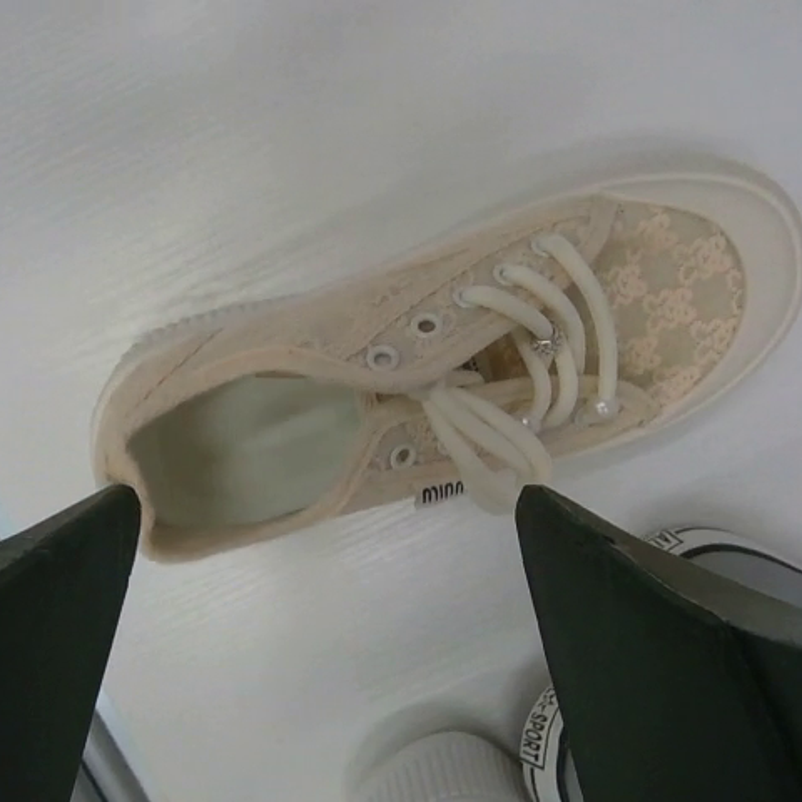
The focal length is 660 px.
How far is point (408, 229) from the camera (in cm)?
24.5
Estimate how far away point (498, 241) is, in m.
0.190
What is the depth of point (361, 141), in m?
0.239
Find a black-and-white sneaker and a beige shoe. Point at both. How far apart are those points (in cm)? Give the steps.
Black-and-white sneaker: pixel (730, 555), depth ≈ 24.5 cm
Beige shoe: pixel (570, 326), depth ≈ 18.5 cm
Offset in the image plane ≈ 11.4 cm
Depth offset = 24.5 - 18.5 = 6.0 cm
Distance = √(offset in the image plane² + depth offset²) = √(11.4² + 6.0²) = 12.9 cm
